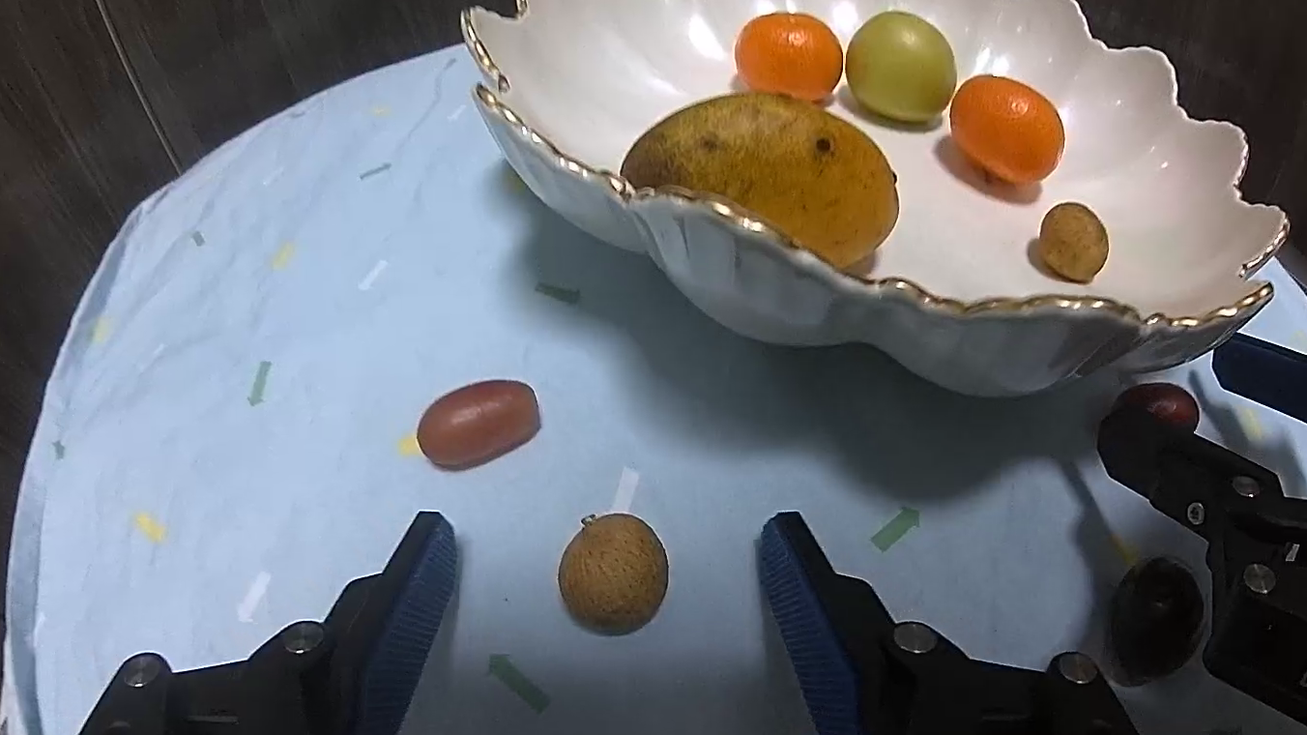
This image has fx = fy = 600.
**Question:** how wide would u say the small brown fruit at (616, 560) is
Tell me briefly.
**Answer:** Something like 2.1 centimeters.

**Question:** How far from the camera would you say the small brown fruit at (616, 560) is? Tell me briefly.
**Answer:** Around 10.8 centimeters.

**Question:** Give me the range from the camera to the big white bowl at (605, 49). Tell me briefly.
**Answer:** I'd say 21.5 centimeters.

